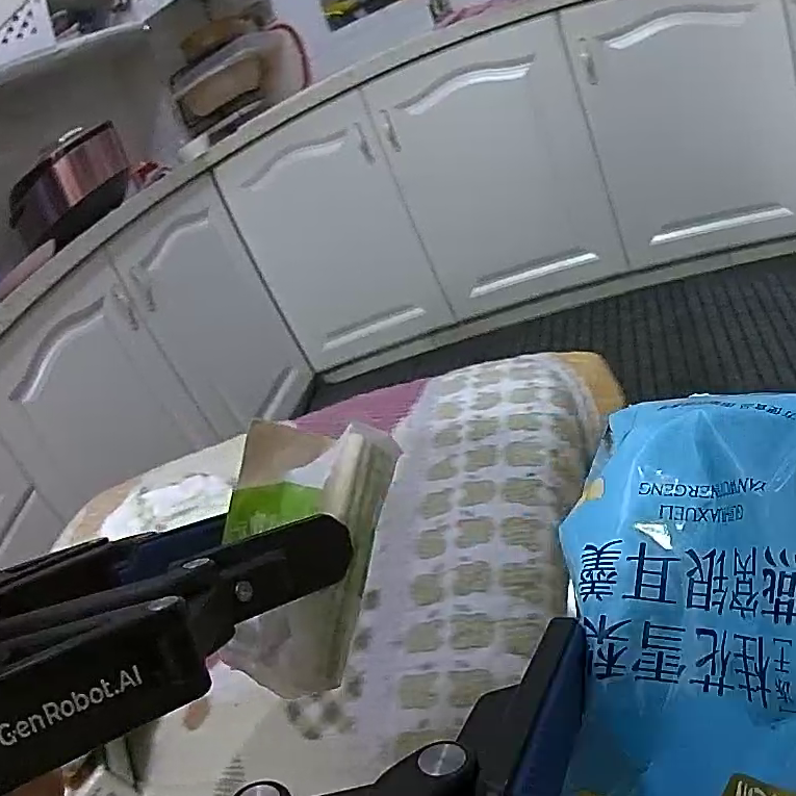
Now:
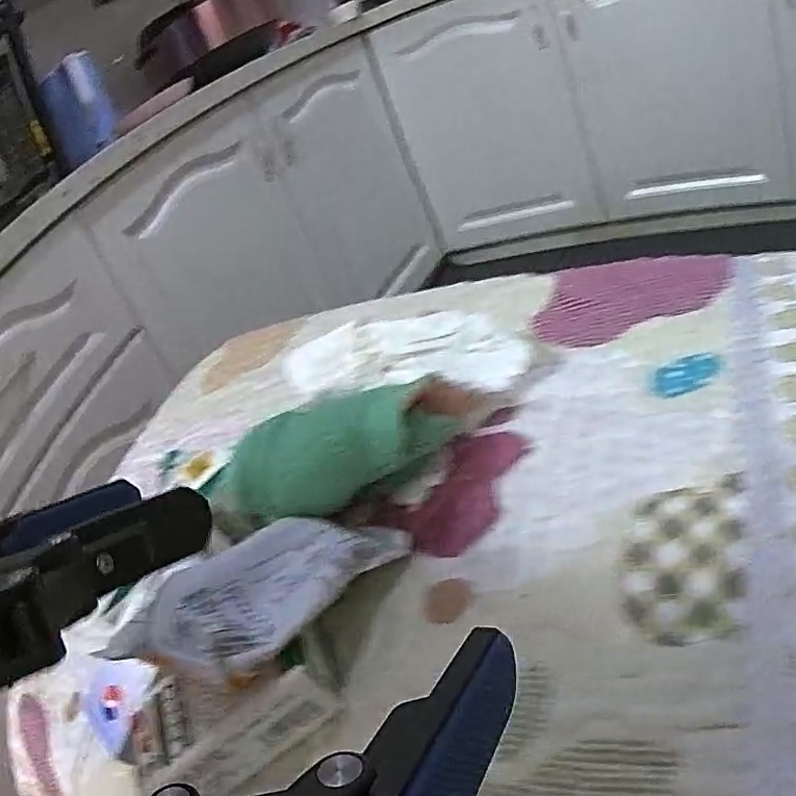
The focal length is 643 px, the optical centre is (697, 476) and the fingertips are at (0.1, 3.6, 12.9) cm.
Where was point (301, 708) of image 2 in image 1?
out of view
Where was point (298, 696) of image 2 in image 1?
[104, 790]
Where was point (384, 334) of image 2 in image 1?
[155, 501]
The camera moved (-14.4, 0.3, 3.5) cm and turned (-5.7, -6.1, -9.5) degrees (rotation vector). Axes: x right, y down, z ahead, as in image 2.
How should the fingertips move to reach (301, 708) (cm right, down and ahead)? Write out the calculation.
Match in image 1: out of view, so can't triangulate
Estimated depth ≈ 19.9 cm
Right of the camera ≈ -15.1 cm
Down from the camera ≈ 8.8 cm
From the fingertips = (right, down, depth) − fingertips = (-15.1, 8.8, 19.9) − (0.1, 3.6, 12.9) = (-15.2, 5.2, 7.0) cm
Is that point where the fingertips would close? no
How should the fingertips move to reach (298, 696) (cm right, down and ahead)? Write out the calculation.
Match in image 1: (104, 790)
Lens distortion: too large to triangulate
Estimated depth ≈ 19.6 cm
Right of the camera ≈ -14.9 cm
Down from the camera ≈ 8.2 cm
From the fingertips = (right, down, depth) − fingertips = (-14.9, 8.2, 19.6) − (0.1, 3.6, 12.9) = (-15.0, 4.6, 6.7) cm
Is that point where the fingertips would close? no
